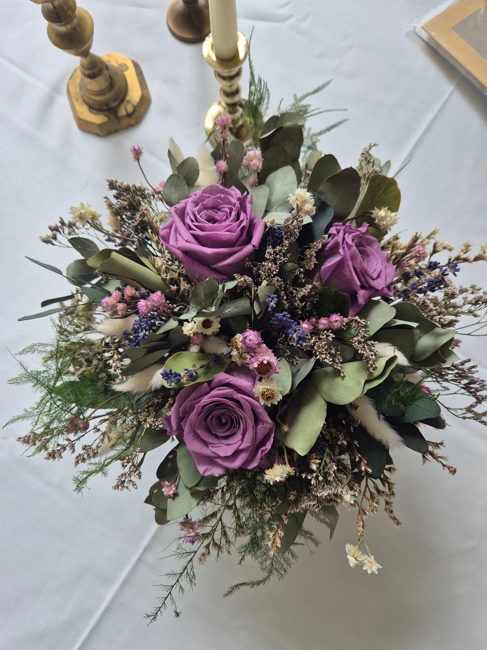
Operator: Tell me the distance from the viewpoint to the eucalyptus leaf at x=349, y=380.
Robot: roughly 290mm
Operator: Taking depth into account, what's the distance between the brass candlestick at x=227, y=88 and the eucalyptus leaf at x=349, y=380?
Robot: roughly 293mm
Operator: Measure the octagonal brass base at x=118, y=113 to the purple rose at x=222, y=422, straight line.
Robot: roughly 340mm
Operator: Checking: how far is the octagonal brass base from my camera right now?
Robot: roughly 499mm
Operator: If I'm looking through this camera, how far away is the purple rose at x=222, y=422?
Robot: roughly 297mm
Operator: Please report the distance between the lens and the brass candlestick at x=227, y=88.
Robot: roughly 454mm
Operator: Is the point at x=438, y=513 less than 1000mm from the camera?
Robot: yes
